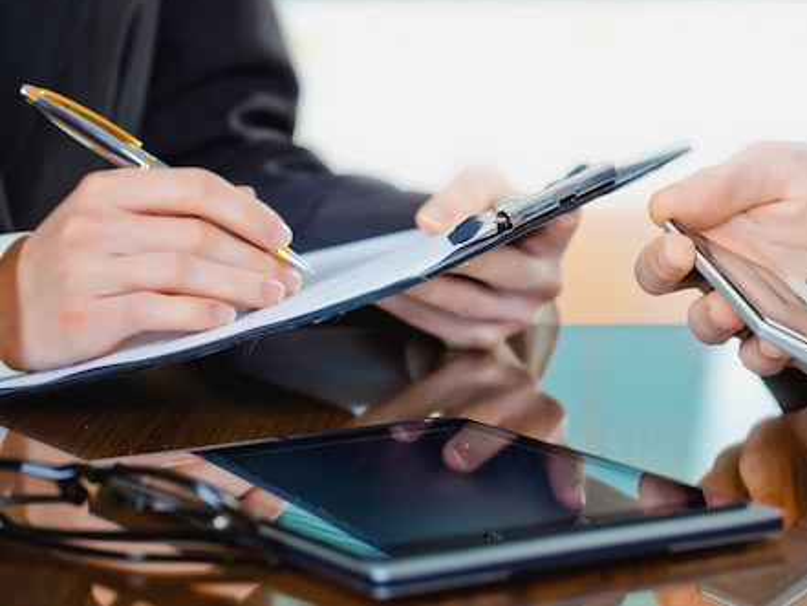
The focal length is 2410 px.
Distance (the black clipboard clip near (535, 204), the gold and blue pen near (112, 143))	232 millimetres.
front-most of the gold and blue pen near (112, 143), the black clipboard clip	The black clipboard clip.
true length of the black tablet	173 millimetres.
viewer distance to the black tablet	712 millimetres.
